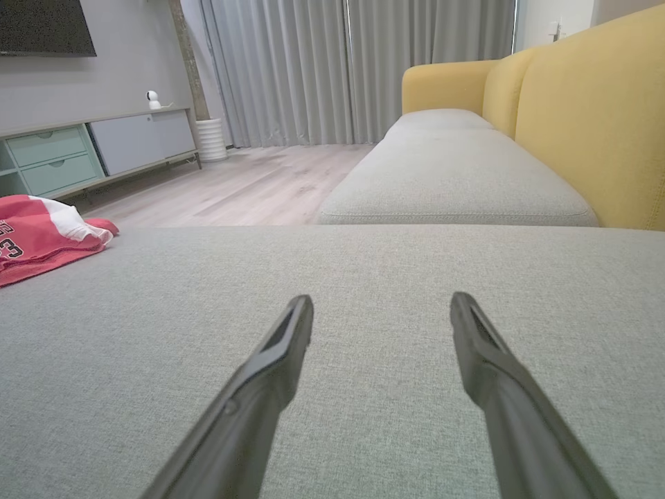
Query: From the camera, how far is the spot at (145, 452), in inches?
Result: 8.0 in
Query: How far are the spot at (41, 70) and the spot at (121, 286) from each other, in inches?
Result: 108.8 in
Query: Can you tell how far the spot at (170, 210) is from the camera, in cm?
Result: 211.6 cm
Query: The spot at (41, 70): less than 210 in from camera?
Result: yes
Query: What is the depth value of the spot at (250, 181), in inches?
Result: 101.2 in
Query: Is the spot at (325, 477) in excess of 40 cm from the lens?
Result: no
